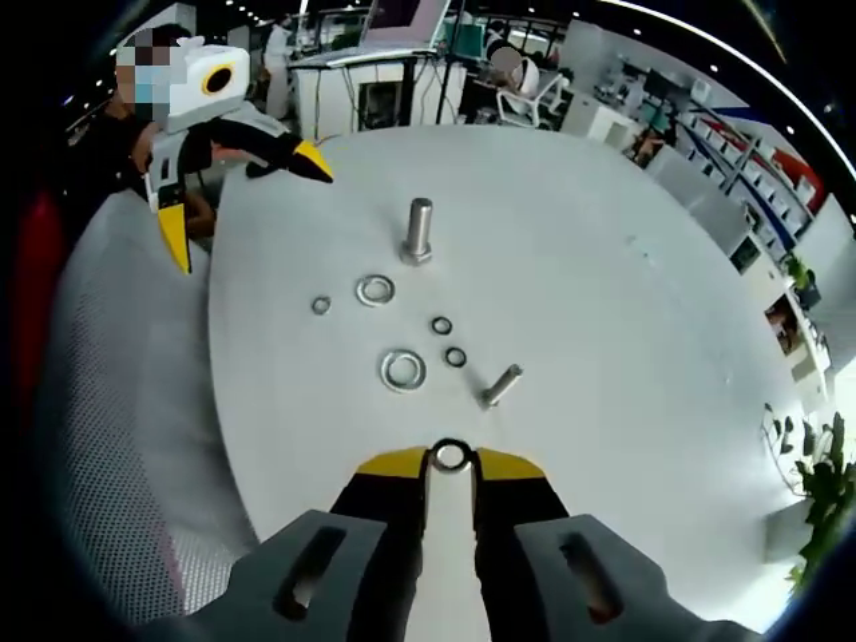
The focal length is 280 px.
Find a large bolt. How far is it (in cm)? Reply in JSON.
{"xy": [415, 253], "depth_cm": 26.5}
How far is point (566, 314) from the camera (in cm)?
26.9
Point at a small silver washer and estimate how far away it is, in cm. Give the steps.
Position in the image: (399, 387)
Edges: (380, 371), (425, 371)
Apparent span = 425 - 380 = 45 px
True span ≈ 3.5 cm
Depth = focal length * true span / apparent span = 280 * 3.5 / 45 = 21.8 cm
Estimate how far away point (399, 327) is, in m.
0.235
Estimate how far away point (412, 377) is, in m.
0.212
